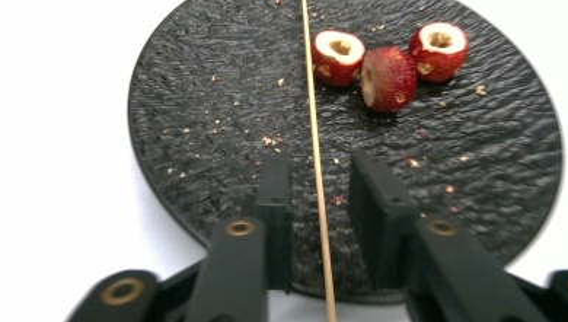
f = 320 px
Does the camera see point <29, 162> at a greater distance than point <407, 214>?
yes
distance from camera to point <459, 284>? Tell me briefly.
Somewhere near 5.3 centimetres.
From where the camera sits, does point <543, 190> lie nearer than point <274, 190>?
no
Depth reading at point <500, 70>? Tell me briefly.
Around 17.1 centimetres.
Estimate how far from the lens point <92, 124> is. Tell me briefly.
It's 16.2 centimetres away.
